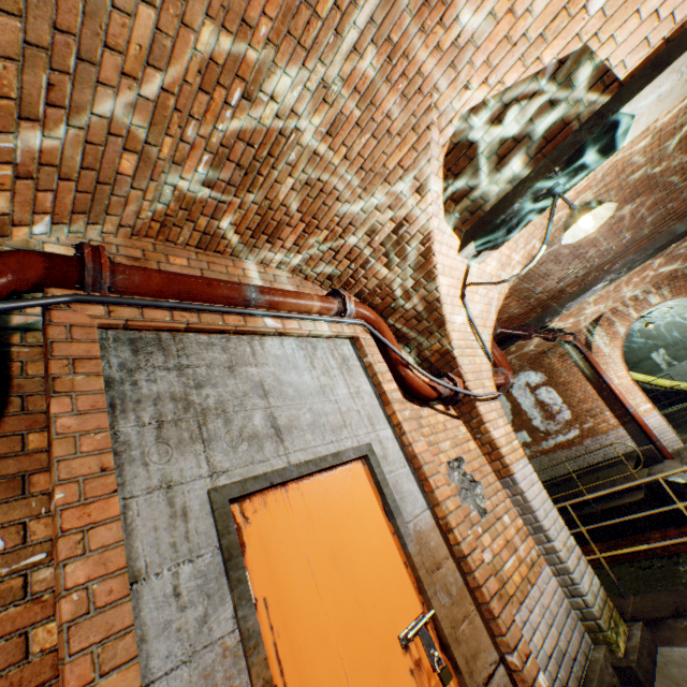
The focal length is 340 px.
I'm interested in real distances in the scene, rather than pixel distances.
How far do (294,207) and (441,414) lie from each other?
2521 millimetres

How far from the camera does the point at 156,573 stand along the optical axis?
1.43 m

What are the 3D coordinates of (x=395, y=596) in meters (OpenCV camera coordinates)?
(0.31, 1.52, 2.07)

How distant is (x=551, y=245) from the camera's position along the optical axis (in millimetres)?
5477

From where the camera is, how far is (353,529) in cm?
215

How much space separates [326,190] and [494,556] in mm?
3349

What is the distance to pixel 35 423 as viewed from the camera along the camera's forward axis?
153 cm

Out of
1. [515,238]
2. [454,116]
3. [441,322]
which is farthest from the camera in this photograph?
[515,238]

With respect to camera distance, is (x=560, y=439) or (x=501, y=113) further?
(x=560, y=439)

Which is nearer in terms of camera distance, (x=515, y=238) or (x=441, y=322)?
(x=441, y=322)

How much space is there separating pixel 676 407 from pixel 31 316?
62.8ft

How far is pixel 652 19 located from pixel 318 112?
2345mm

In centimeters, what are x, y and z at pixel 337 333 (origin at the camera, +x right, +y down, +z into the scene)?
(-5, -9, 305)

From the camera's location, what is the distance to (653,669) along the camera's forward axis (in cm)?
289

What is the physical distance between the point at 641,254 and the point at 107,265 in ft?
27.0

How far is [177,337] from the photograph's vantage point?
212cm

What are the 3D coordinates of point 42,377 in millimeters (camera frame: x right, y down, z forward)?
(-1443, 162, 1646)

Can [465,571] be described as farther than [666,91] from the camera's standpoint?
No

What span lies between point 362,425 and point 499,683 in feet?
5.84

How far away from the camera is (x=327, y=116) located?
228cm

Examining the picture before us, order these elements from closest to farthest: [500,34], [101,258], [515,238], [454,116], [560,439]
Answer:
[101,258], [500,34], [454,116], [515,238], [560,439]

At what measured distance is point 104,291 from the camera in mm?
1892

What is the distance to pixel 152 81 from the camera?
5.64 feet
